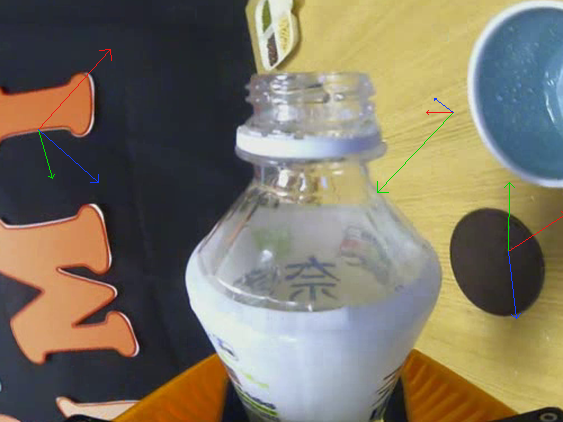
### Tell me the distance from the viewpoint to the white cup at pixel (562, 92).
approx. 18.2cm

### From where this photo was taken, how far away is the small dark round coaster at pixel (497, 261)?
approx. 28.5cm

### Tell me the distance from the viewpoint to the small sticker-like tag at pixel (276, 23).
approx. 55.1cm

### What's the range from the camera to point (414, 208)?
approx. 37.9cm

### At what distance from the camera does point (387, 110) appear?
approx. 37.5cm

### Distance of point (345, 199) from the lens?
approx. 8.4cm

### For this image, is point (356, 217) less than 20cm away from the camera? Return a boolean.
true

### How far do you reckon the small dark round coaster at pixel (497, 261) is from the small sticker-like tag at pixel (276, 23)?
approx. 53.7cm

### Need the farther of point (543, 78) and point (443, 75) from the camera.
point (443, 75)

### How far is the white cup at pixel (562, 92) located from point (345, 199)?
approx. 21.6cm

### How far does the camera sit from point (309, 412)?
approx. 9.0cm

